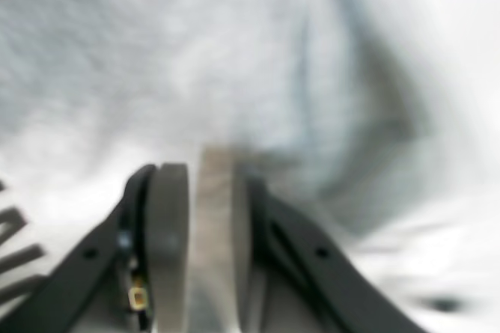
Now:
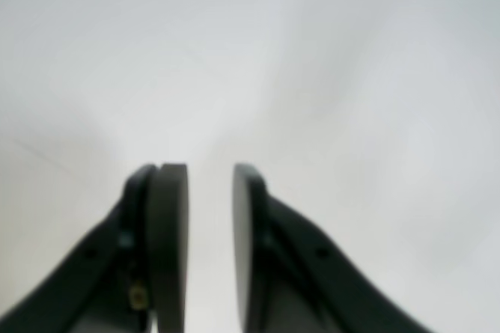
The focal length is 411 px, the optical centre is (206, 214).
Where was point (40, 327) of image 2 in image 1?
on the gripper
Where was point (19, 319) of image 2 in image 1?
on the gripper
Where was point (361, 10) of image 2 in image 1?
out of view
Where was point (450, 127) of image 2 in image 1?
out of view
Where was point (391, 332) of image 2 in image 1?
on the gripper
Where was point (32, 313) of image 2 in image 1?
on the gripper
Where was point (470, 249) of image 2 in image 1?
out of view
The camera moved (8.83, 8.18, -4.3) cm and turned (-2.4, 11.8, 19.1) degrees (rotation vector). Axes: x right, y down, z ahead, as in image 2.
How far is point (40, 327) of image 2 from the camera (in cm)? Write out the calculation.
Match in image 1: it moves with the camera, so can't triangulate
Estimated depth: about 6.4 cm
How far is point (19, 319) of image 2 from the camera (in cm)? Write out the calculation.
Match in image 1: it moves with the camera, so can't triangulate
Estimated depth: about 6.6 cm
